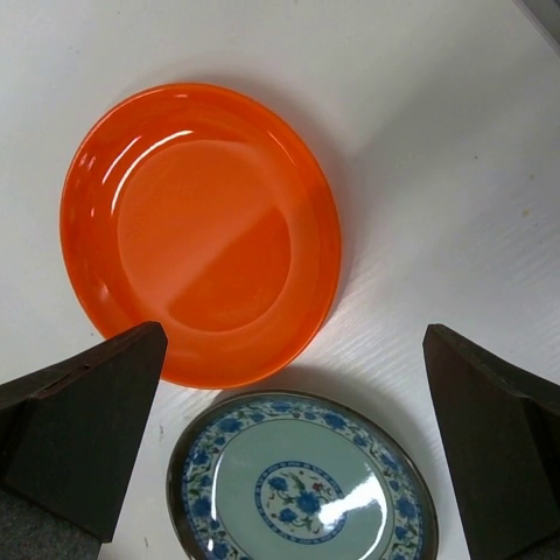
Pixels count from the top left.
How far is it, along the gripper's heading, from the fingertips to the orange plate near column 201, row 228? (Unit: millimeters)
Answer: 86 millimeters in the pointing direction.
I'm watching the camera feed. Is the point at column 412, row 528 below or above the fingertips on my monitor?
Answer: The point at column 412, row 528 appears below the fingertips in the picture.
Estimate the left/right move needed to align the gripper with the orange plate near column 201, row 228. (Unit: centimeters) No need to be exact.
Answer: 5 centimeters to the left, roughly.
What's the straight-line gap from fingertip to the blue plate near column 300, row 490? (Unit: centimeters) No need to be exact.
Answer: Around 15 centimeters to the blue plate near column 300, row 490.
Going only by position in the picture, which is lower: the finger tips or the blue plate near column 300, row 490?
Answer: In the picture, the blue plate near column 300, row 490 appears lower than the finger tips.
